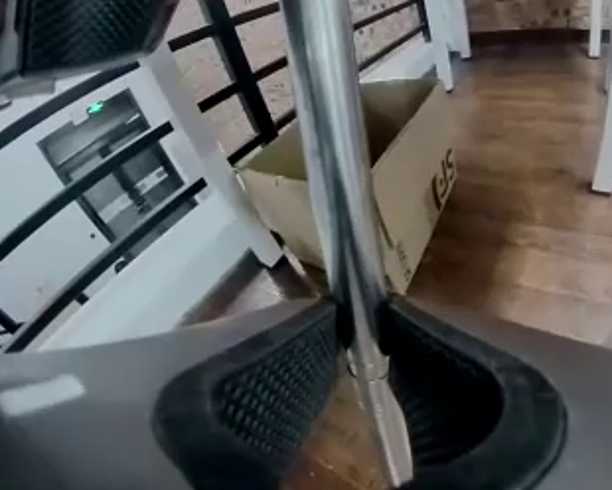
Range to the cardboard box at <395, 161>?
45.6 cm.

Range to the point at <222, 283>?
83.3 cm.

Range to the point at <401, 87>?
64.0 cm.

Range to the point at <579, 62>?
86.4 cm.

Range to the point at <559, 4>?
90.2 cm.

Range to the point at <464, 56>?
129.0 cm.

